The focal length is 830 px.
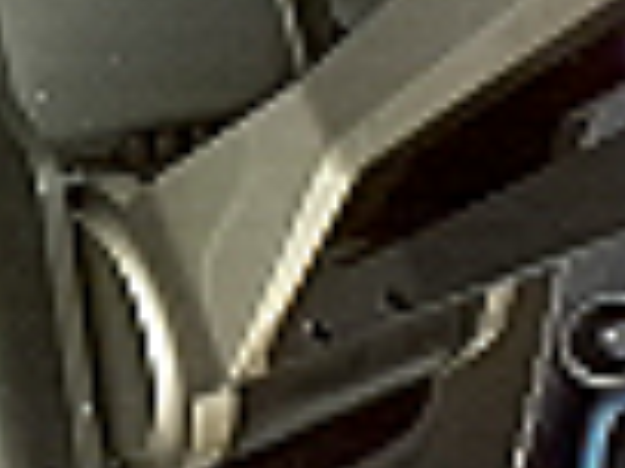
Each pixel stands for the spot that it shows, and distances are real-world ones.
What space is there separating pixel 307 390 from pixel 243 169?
4.21 inches

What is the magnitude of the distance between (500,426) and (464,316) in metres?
0.187

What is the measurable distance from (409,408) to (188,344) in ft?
0.670

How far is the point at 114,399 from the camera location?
12.56 inches

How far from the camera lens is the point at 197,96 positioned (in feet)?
1.388

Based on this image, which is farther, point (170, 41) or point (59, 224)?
point (170, 41)

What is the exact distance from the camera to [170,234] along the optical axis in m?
0.287

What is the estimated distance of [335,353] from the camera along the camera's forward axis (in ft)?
1.091

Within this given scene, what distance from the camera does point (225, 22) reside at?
0.436 metres

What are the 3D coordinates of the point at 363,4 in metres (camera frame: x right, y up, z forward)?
(0.026, 0.124, 0.455)

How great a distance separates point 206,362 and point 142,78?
0.175 meters

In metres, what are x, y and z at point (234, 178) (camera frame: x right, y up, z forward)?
(-0.025, 0.018, 0.265)

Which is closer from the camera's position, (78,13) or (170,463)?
(170,463)

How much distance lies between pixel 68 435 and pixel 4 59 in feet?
0.559

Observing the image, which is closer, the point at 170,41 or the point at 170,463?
the point at 170,463

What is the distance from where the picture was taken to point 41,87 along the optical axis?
1.206 ft

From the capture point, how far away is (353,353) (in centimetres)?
34.0

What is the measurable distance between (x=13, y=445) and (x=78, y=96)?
0.163m

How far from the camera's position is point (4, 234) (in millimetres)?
313

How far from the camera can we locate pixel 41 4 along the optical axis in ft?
1.217

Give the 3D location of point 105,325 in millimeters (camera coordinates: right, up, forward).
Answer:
(-80, -36, 313)
